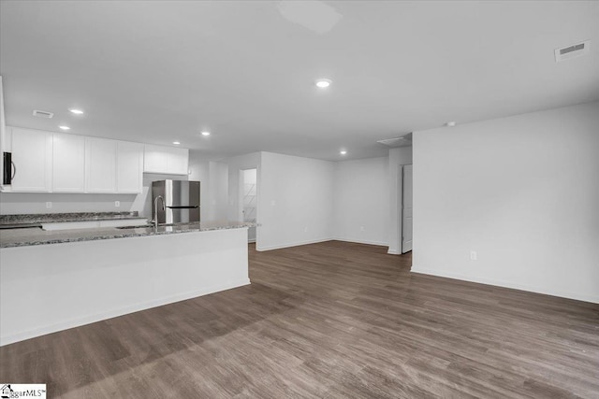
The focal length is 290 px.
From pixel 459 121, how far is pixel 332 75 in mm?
2572

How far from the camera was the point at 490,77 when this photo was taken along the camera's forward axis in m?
2.67

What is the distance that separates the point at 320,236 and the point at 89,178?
18.3ft

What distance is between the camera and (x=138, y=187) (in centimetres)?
563

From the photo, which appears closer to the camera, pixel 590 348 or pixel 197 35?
pixel 197 35

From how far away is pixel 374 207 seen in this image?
771cm

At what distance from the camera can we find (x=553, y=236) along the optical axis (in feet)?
12.0

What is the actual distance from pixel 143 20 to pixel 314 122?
2.70 meters

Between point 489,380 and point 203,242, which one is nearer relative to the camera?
point 489,380

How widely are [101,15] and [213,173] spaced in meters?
6.95

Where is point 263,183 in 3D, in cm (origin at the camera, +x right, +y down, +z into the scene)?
(-85, -37, 674)

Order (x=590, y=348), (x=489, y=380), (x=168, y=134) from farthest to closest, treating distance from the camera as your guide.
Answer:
1. (x=168, y=134)
2. (x=590, y=348)
3. (x=489, y=380)

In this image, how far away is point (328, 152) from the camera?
6965 millimetres

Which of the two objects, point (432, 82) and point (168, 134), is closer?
point (432, 82)

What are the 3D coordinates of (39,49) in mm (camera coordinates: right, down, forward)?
(-1966, -1141, 2168)

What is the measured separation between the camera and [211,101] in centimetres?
333

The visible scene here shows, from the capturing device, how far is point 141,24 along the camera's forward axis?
1.87m

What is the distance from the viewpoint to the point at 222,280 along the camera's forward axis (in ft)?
12.9

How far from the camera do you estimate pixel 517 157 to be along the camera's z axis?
153 inches

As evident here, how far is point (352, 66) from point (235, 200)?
5613mm

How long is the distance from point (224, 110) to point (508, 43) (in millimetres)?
2957

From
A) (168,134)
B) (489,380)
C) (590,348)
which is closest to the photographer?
(489,380)

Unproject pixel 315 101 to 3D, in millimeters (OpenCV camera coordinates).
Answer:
(189, -1133, 3301)
